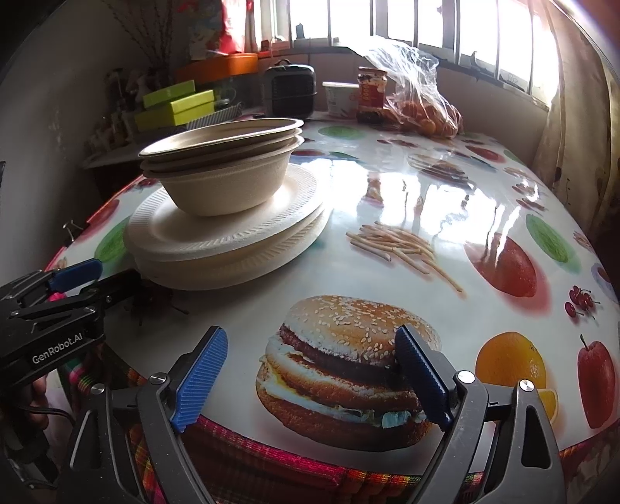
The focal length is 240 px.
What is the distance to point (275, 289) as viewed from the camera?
14.4 cm

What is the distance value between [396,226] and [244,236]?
4.86 inches

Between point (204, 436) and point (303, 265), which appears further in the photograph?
point (303, 265)

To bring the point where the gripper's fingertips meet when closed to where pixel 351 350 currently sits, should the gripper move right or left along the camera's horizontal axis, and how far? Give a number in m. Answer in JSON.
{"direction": "right", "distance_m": 0.020}

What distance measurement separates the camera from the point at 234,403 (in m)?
0.096

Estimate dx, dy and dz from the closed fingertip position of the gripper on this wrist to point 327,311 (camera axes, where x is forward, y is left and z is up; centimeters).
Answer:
(0.3, -0.9, 1.0)

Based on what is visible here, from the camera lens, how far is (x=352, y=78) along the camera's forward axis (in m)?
0.599

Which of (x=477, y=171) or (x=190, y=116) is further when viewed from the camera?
(x=190, y=116)

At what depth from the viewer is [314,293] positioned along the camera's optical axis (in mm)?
141

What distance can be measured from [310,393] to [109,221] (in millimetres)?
306

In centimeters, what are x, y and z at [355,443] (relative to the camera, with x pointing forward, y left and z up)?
(8.1, -2.0, -7.9)

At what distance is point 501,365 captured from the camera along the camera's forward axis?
96 millimetres

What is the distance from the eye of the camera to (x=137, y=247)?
127mm

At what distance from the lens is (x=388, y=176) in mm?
252

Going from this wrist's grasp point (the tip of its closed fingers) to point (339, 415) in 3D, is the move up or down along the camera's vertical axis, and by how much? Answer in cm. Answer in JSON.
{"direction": "down", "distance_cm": 3.2}

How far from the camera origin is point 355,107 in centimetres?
47.2

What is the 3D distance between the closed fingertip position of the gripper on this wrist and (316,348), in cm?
1.5

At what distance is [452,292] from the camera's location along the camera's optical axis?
13.7 cm

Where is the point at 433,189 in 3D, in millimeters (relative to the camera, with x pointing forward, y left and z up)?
(235, -140, 84)

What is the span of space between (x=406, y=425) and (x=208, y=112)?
76.0 cm

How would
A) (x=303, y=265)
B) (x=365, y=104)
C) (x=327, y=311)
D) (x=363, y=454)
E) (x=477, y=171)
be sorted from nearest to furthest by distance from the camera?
(x=363, y=454) < (x=327, y=311) < (x=303, y=265) < (x=477, y=171) < (x=365, y=104)

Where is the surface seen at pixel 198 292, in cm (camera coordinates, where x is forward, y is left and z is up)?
(14.3, 7.2, -1.9)

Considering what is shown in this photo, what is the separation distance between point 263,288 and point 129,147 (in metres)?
0.845

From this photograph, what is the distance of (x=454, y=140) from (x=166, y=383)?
61.7cm

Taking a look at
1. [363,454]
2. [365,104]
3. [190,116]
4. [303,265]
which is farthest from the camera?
[190,116]

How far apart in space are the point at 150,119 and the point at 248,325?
2.395 feet

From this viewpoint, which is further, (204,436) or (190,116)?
(190,116)
